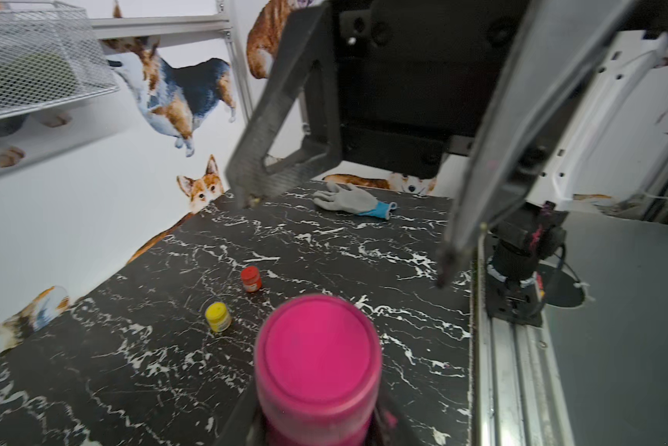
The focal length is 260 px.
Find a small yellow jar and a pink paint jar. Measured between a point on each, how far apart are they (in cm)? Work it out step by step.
Small yellow jar: pixel (217, 315), depth ≈ 41.8 cm
Pink paint jar: pixel (317, 345), depth ≈ 6.6 cm
Gap across the image ≈ 19.6 cm
Depth gap = 41.8 - 6.6 = 35.2 cm
Distance = sqrt(gap across the image^2 + depth gap^2) = sqrt(19.6^2 + 35.2^2) = 40.3 cm
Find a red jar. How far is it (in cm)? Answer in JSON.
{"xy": [248, 275], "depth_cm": 47.9}
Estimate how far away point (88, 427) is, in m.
0.338
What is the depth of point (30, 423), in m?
0.348
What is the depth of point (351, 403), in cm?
5.6
